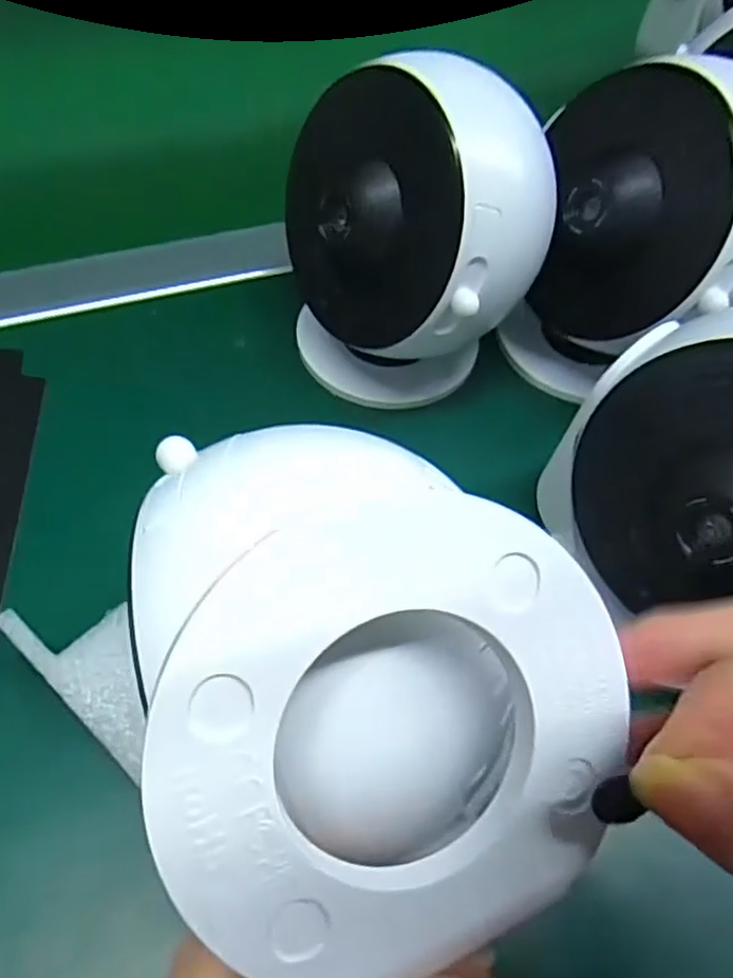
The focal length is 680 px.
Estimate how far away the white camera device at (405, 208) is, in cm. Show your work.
Endpoints: (421, 49), (421, 406)
Real span ≈ 14.4 cm
Span in the image = 406 - 49 = 357 px
Depth = focal length * real span / span in the image = 680 * 14.4 / 357 = 27.4 cm
